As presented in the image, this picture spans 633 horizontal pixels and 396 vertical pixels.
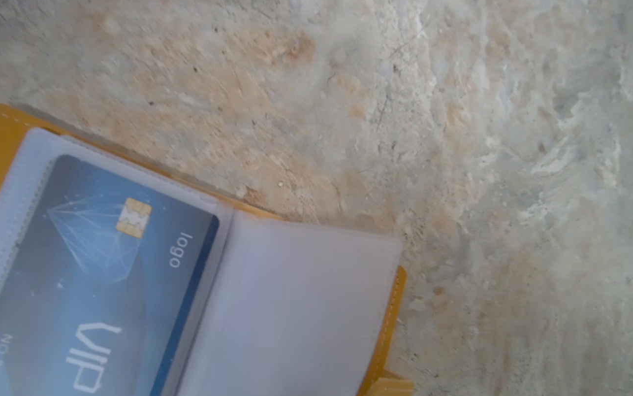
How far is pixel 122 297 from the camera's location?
0.10 meters

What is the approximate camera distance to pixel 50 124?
0.369 ft

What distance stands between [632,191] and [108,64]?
0.898 ft

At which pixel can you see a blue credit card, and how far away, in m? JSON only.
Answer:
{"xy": [78, 315], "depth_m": 0.097}

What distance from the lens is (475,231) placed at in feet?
0.55

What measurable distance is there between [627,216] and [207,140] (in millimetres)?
233

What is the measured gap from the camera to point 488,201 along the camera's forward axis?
173 millimetres

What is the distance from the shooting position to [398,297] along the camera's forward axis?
144 mm

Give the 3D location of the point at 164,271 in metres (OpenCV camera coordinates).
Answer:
(-0.052, 0.024, 0.107)

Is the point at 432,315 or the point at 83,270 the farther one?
the point at 432,315

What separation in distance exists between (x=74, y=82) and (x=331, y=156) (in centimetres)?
9.9

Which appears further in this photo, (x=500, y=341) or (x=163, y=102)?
(x=500, y=341)

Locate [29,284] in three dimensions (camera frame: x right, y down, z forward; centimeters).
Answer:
(-9.1, 2.5, 9.5)

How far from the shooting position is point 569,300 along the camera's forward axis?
18.0 centimetres

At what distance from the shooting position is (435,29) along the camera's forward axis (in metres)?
0.18

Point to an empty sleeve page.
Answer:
(294, 320)

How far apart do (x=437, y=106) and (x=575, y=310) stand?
12.4 cm

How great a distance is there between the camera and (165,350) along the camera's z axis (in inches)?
4.05

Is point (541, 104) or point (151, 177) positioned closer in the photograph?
point (151, 177)
